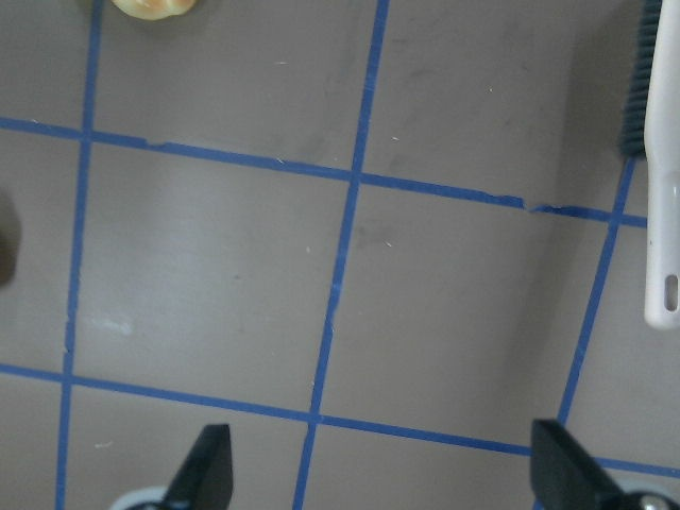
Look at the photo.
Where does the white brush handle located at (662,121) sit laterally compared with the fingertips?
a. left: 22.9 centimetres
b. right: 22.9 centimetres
b
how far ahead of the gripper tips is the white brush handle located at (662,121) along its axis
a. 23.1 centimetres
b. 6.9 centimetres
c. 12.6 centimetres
a
